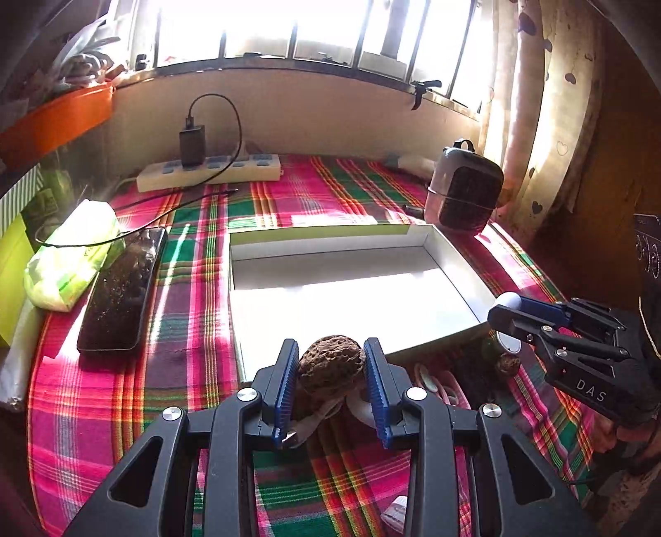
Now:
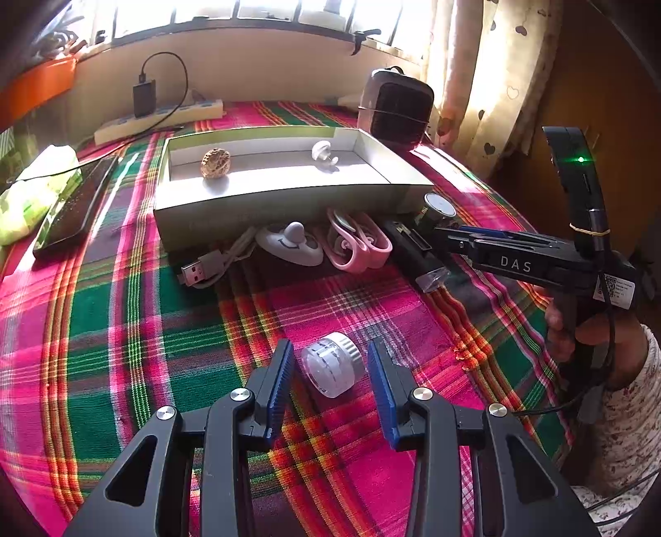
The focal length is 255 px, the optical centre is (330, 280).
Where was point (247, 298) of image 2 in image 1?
[337, 457]
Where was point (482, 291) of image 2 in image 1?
[527, 420]
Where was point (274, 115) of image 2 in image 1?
[336, 182]
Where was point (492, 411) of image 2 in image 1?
on the gripper
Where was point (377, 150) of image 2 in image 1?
[451, 257]
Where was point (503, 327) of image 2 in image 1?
[537, 451]
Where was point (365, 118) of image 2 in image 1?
[434, 203]
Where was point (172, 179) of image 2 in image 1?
[235, 285]
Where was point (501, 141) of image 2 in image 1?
[549, 200]
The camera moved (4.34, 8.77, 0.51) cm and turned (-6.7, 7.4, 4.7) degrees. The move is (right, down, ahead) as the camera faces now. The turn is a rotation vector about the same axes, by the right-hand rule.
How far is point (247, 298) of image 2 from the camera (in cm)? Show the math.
Same point in image 1: (337, 457)
Lens distortion: too large to triangulate
Depth by eye ≈ 14.5 cm
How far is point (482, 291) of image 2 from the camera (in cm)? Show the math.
Same point in image 1: (527, 420)
Lens distortion: too large to triangulate
Depth by eye ≈ 19.2 cm
